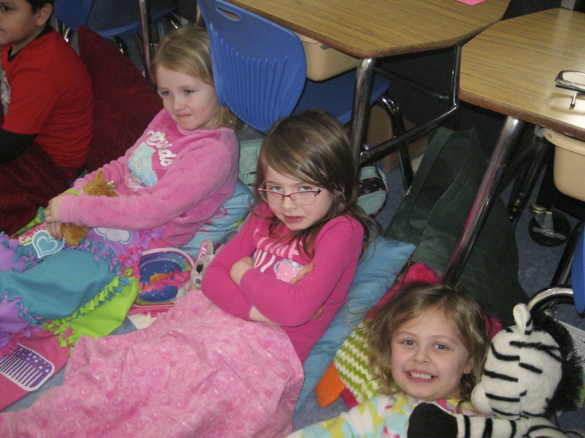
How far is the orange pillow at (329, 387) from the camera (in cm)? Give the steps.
Edge pixels: (332, 362), (322, 407)
Physical span: about 13.2 cm
Span in the image = sqrt((332 - 322)^2 + (407 - 362)^2) = 46 px
Focal length: about 510 px
Distance = focal length * physical span / span in the image = 510 * 13.2 / 46 = 146.3 cm
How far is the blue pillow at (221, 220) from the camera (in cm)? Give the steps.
Edge pixels: (251, 190), (192, 258)
Physical span: about 31.4 cm
Span in the image = sqrt((251 - 192)^2 + (258 - 190)^2) = 90 px
Distance = focal length * physical span / span in the image = 510 * 31.4 / 90 = 177.9 cm
